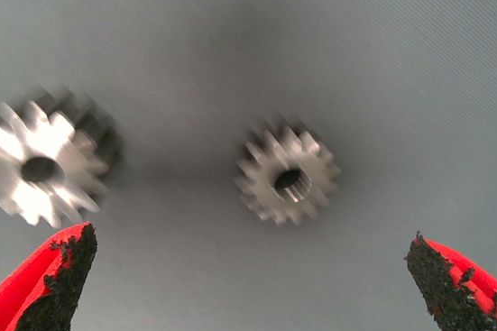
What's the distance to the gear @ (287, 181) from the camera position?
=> 15.9 centimetres.
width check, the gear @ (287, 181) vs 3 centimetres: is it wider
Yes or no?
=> Yes.
